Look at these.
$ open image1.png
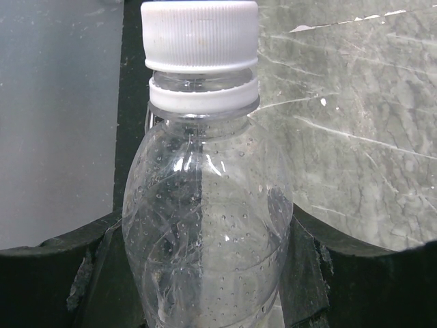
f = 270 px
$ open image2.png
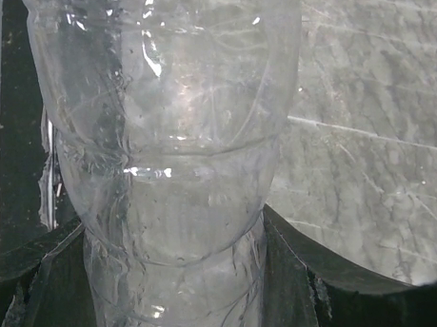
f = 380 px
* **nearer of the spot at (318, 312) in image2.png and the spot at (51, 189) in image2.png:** The spot at (318, 312) in image2.png
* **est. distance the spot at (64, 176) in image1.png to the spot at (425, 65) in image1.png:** 17.3 inches
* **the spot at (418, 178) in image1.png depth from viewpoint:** 9.4 inches
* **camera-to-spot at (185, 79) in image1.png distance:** 2.5 inches
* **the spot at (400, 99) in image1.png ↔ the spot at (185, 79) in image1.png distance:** 10.3 inches
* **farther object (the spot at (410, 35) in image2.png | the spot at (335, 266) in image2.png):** The spot at (410, 35) in image2.png
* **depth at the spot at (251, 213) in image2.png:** 5.1 inches
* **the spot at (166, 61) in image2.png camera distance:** 4.4 inches
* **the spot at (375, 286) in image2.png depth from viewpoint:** 2.7 inches
